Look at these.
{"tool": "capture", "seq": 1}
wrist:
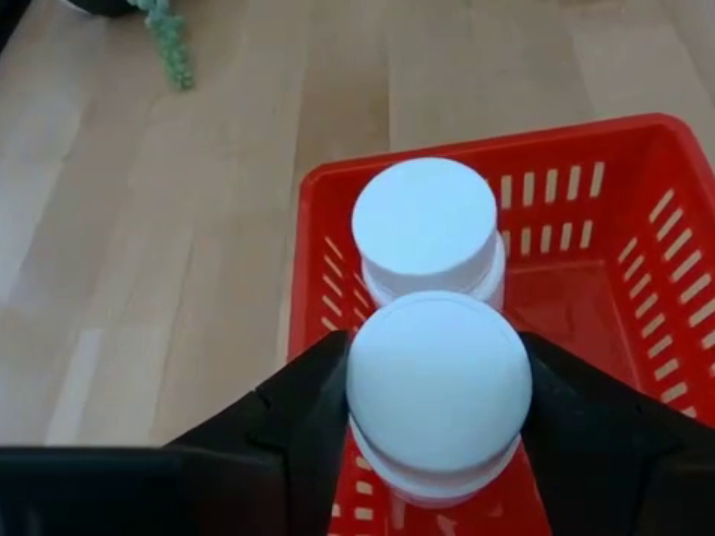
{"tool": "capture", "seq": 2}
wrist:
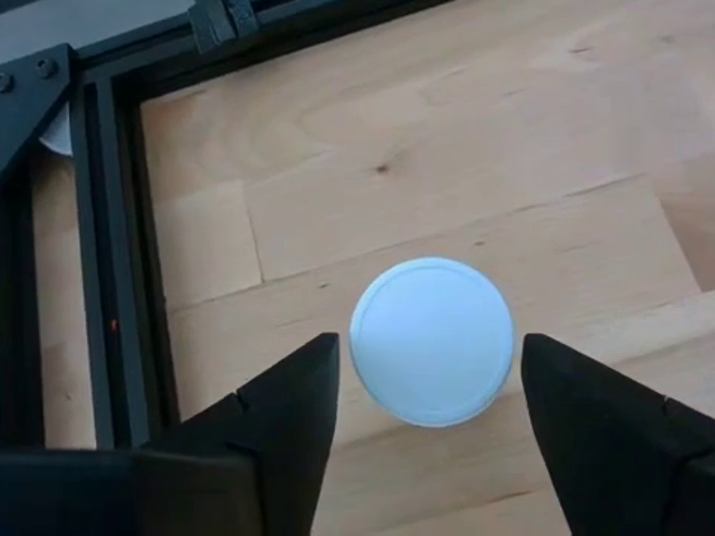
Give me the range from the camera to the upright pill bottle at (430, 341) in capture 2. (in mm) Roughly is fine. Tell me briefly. Maybe 104 mm.
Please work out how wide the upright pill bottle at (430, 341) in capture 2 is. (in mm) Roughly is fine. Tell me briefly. The upright pill bottle at (430, 341) in capture 2: about 35 mm.
